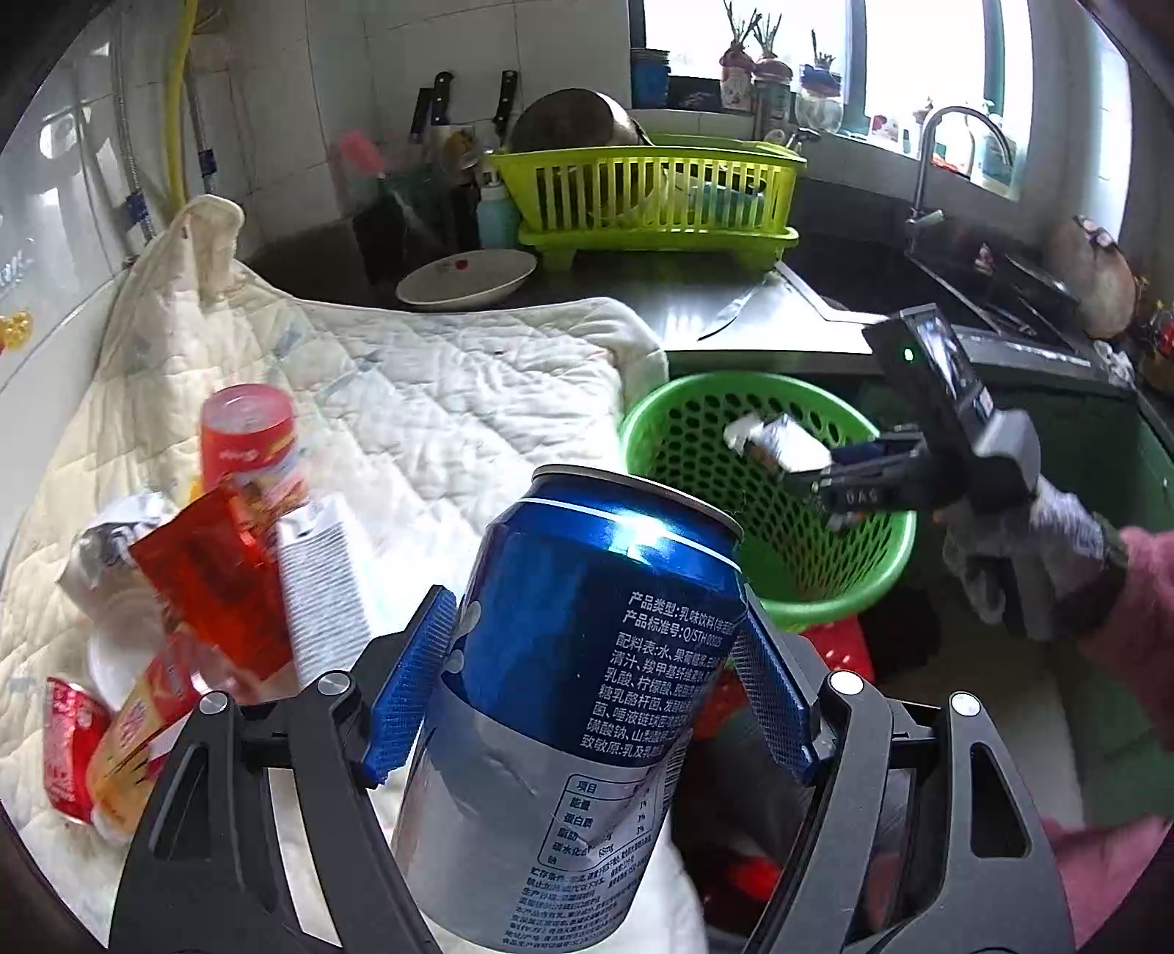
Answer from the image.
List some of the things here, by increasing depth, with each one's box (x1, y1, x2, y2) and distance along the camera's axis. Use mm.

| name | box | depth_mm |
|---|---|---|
| red can | [200, 384, 307, 537] | 171 |
| green plastic basket | [621, 372, 916, 632] | 494 |
| green dish rack | [489, 135, 806, 270] | 495 |
| white plate | [397, 249, 537, 312] | 567 |
| kitchen knife | [409, 87, 434, 145] | 591 |

